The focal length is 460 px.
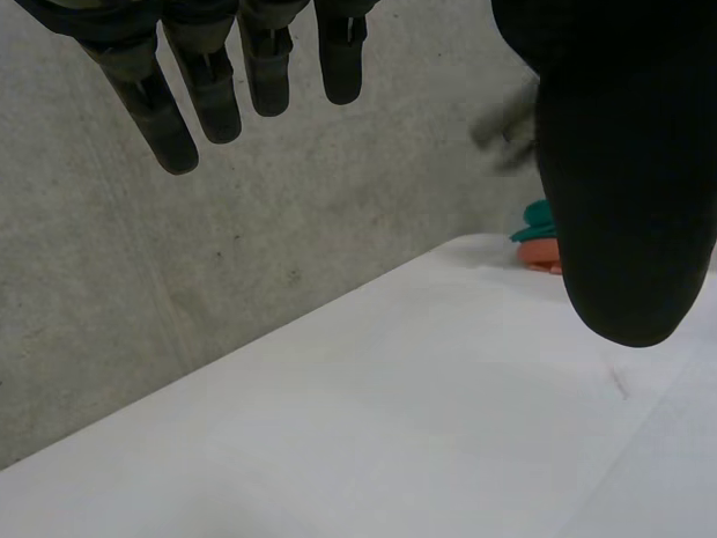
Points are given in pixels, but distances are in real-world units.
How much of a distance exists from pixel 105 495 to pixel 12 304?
0.266 metres

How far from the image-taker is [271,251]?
29.48 inches

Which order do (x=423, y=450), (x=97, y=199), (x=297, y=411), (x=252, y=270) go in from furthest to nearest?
(x=252, y=270) → (x=97, y=199) → (x=297, y=411) → (x=423, y=450)

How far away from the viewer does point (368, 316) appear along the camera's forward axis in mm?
708

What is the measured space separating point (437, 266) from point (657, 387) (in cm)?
49.2

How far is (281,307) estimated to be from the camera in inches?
30.29

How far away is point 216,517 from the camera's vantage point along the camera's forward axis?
1.227ft

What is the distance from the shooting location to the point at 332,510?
0.351m

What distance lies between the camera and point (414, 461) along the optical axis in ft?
1.247

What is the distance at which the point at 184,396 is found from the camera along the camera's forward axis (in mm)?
609

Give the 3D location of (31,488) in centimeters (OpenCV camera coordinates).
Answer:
(-35.8, 24.1, 48.9)

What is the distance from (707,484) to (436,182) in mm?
759

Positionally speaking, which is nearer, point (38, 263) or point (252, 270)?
point (38, 263)

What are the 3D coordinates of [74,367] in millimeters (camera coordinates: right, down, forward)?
(-371, 129, 585)

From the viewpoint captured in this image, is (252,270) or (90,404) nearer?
(90,404)

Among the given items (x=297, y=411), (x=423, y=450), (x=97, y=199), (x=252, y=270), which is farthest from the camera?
(x=252, y=270)

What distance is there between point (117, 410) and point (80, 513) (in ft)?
0.687

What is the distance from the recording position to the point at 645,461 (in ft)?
1.072

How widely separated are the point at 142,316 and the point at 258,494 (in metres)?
0.351

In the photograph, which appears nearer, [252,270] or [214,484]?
[214,484]

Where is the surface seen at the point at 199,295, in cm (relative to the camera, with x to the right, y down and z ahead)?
(-23.9, 4.0, 68.1)

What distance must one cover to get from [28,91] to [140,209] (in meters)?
0.181

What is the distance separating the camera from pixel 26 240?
54.3 cm
